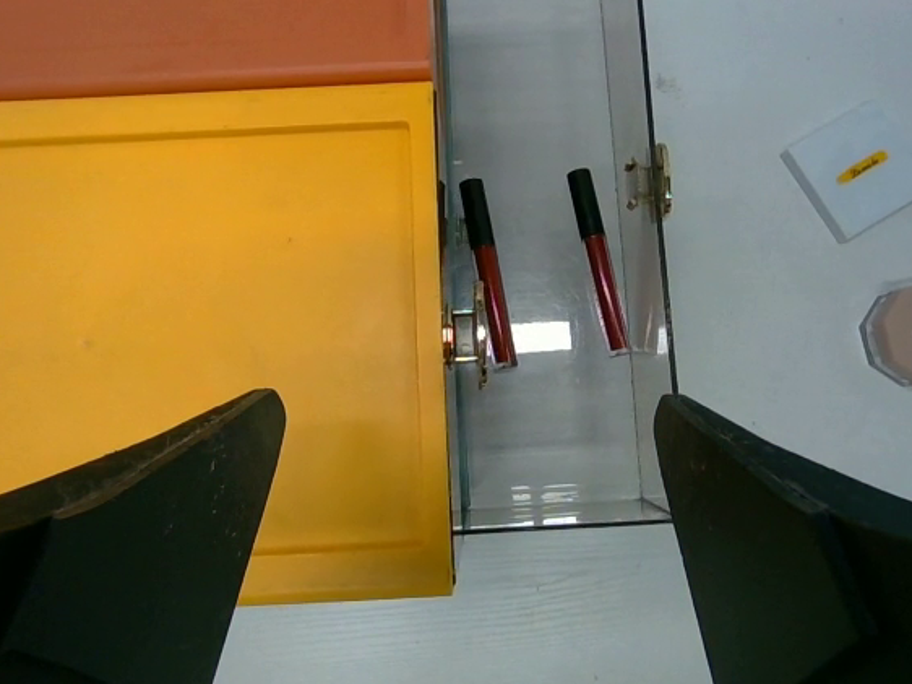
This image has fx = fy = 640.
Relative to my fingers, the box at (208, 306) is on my left.
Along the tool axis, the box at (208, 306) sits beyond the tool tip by 5.2 cm.
